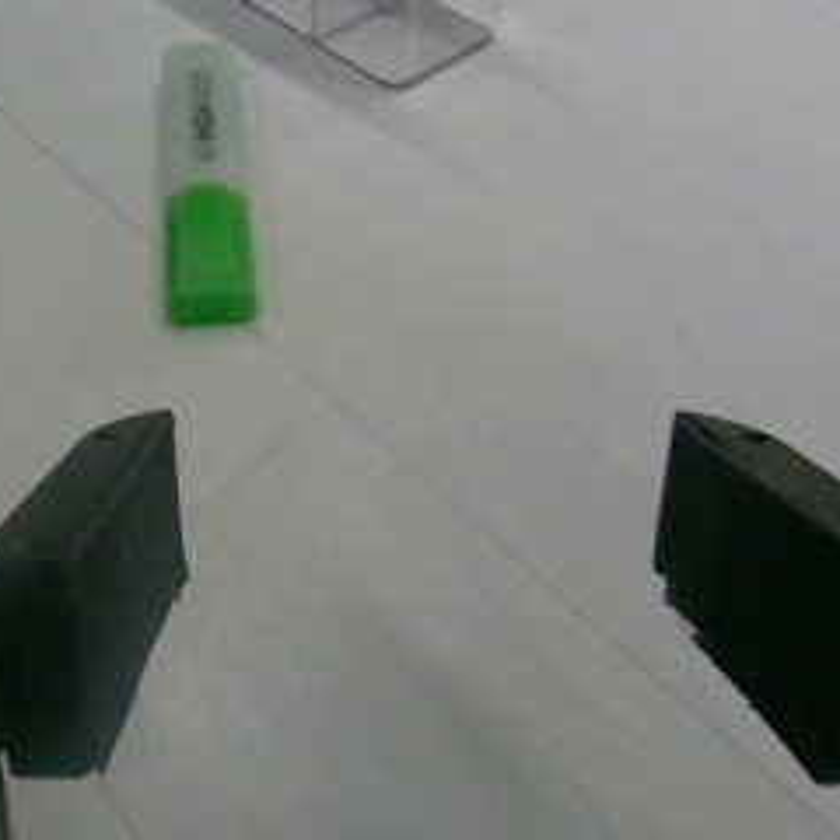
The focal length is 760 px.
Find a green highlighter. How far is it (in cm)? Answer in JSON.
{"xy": [211, 264], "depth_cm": 20.0}
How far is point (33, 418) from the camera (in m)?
0.19
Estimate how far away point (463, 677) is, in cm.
15.7
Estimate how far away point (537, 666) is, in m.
0.16
